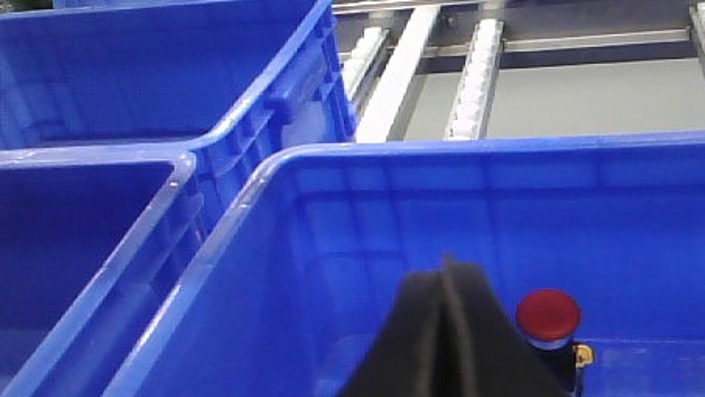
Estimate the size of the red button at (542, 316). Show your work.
Real size ≈ 3.8 cm
Edges: (517, 316), (581, 316)
Size in the image = 581 − 517 = 64 px
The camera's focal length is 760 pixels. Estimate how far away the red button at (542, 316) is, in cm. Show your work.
Depth = focal length × real size ÷ size in the image = 760 × 3.8 ÷ 64 = 45.1 cm
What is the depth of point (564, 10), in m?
1.135
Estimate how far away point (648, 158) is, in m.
0.458
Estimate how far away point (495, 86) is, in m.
1.074
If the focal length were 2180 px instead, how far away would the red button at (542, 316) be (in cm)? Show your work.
Depth = focal length × real size ÷ size in the image = 2180 × 3.8 ÷ 64 = 129.4 cm
